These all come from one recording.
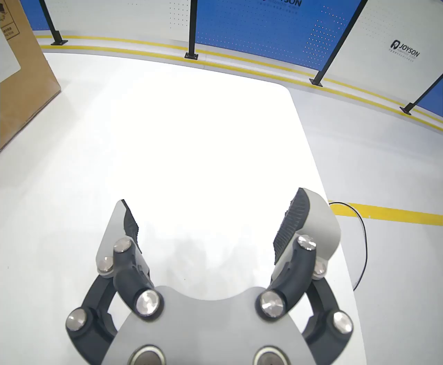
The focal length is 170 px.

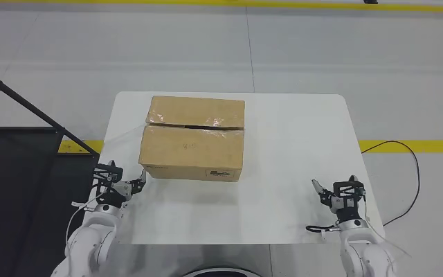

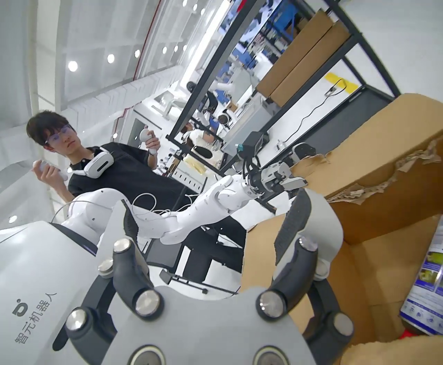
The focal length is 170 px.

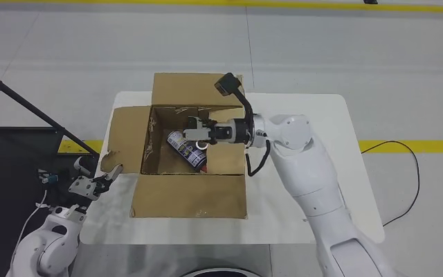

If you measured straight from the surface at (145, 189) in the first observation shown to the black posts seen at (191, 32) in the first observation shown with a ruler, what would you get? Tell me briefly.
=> Straight line: 210.4 centimetres.
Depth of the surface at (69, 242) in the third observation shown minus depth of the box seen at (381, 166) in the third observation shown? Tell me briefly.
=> Approximately 9.8 centimetres.
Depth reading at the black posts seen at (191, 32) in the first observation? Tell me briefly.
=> Looks like 160.1 centimetres.
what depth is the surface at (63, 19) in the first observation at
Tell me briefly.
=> It's roughly 152.8 centimetres from the lens.
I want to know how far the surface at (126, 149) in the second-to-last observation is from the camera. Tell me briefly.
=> It's 89.6 centimetres away.
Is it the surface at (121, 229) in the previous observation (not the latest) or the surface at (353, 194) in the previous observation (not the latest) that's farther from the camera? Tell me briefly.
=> Looks like the surface at (353, 194) in the previous observation (not the latest).
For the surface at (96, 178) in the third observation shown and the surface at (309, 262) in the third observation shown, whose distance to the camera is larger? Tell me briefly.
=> The surface at (96, 178) in the third observation shown is the farther one.
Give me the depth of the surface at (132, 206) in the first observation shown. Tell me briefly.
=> I'd estimate 19.2 centimetres.
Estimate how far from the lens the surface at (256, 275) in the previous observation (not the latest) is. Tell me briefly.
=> It's roughly 27.3 centimetres from the lens.
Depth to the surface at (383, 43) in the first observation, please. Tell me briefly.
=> Roughly 146.4 centimetres from the viewpoint.
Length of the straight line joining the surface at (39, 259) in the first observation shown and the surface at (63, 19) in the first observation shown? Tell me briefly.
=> 273.8 centimetres
